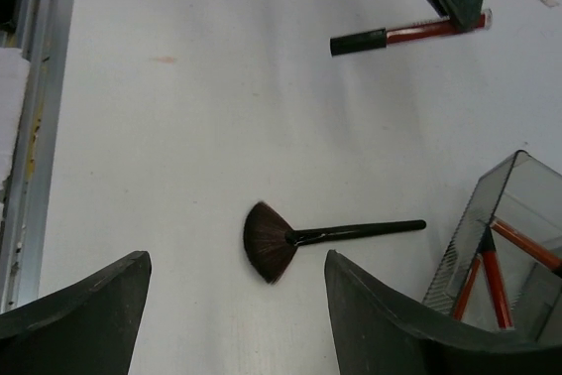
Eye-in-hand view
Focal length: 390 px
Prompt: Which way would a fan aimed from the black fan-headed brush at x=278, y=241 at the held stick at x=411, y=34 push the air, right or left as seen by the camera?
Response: right

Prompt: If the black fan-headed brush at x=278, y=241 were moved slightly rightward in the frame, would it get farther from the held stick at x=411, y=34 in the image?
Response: no

